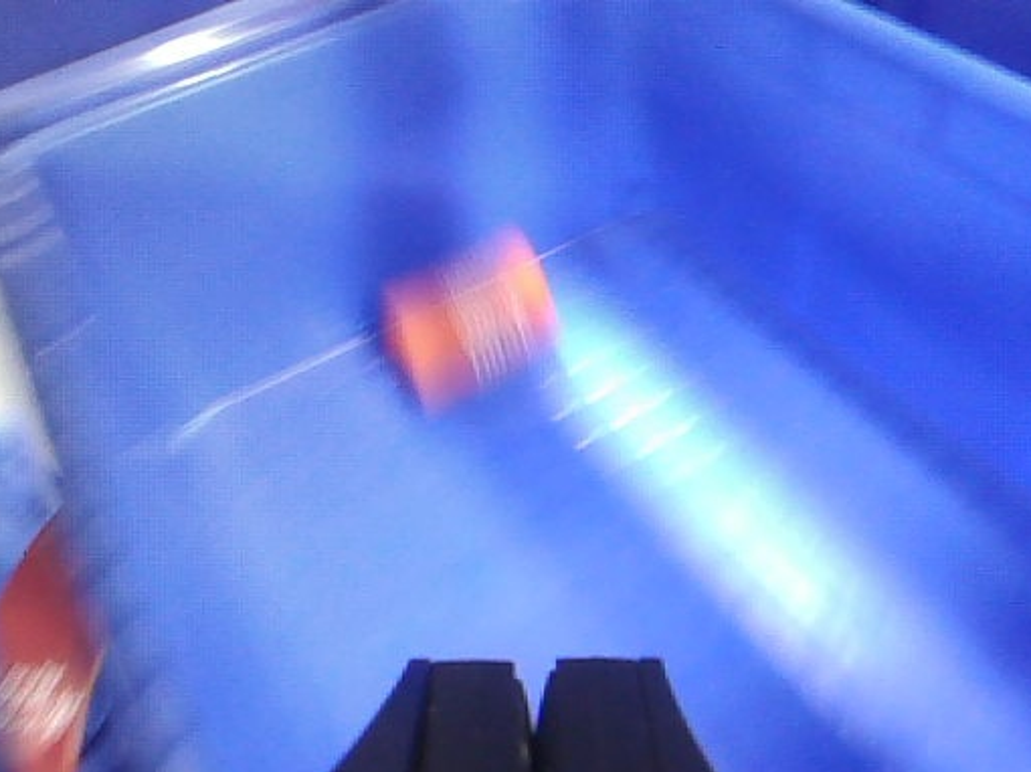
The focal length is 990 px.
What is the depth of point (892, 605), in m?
0.381
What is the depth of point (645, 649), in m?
0.382
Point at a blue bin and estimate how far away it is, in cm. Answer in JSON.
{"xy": [945, 306], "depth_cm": 39.5}
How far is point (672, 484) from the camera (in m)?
0.431
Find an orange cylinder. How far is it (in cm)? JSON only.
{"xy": [467, 316], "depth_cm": 48.4}
